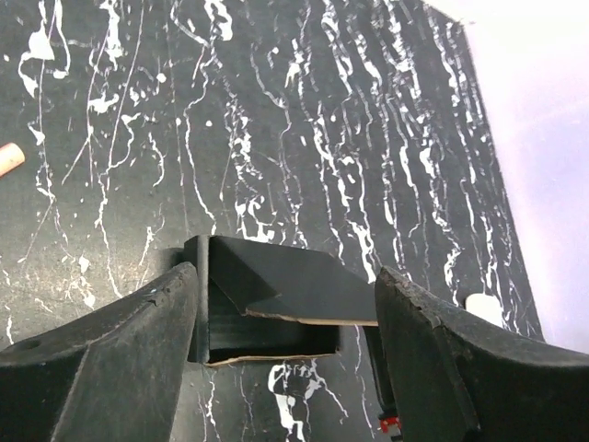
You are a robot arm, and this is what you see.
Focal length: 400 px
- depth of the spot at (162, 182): 29 centimetres
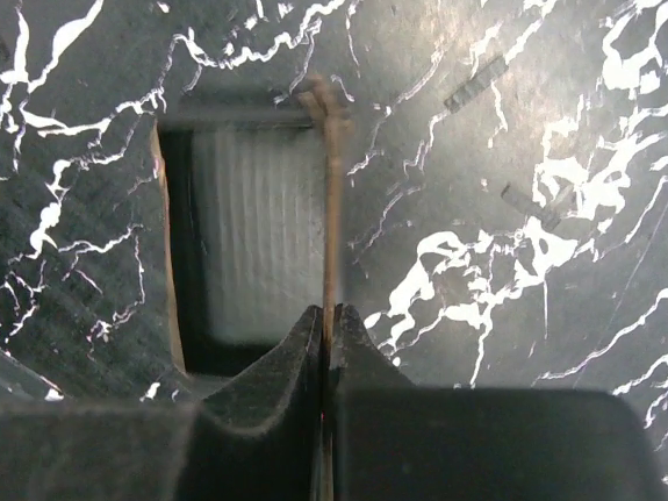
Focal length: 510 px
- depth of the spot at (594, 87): 21 centimetres
